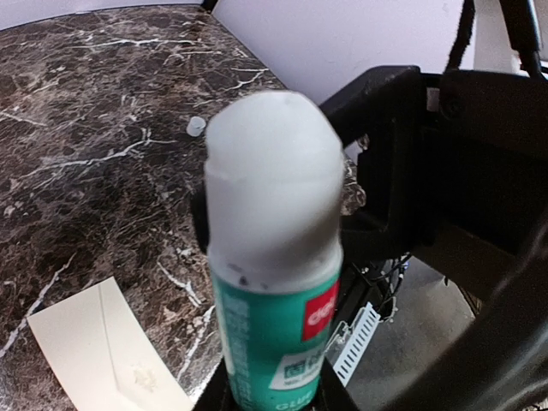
Operator: Measured from the camera, is the glue stick at pixel [274, 291] farther than the surface at [158, 287]?
[a] Yes [b] No
Robot: b
Operator: Judging from the image, how far is the glue stick at pixel [274, 291] from the surface at [129, 309]?
[a] 29.5 cm [b] 302.4 cm [c] 64.1 cm [d] 139.2 cm
Robot: a
Operator: Which is closest to the camera between the surface at [99, 207] and the surface at [474, 291]?
[a] the surface at [99, 207] [b] the surface at [474, 291]
Robot: b
Operator: If I'm looking through this camera, how far away is the surface at [129, 309]?
[a] 8.5 cm [b] 15.4 cm [c] 27.8 cm [d] 4.7 cm
Robot: c
Operator: Identify the one closer to the camera: the surface at [129, 97] or the surface at [26, 160].
[a] the surface at [26, 160] [b] the surface at [129, 97]
Robot: a
Operator: Let me check the distance from the surface at [217, 24] to the surface at [26, 160].
[a] 58.9 cm [b] 124.3 cm
Robot: a
Operator: Camera-to-surface at [217, 24] range?
[a] 122.9 cm [b] 65.7 cm
Robot: b
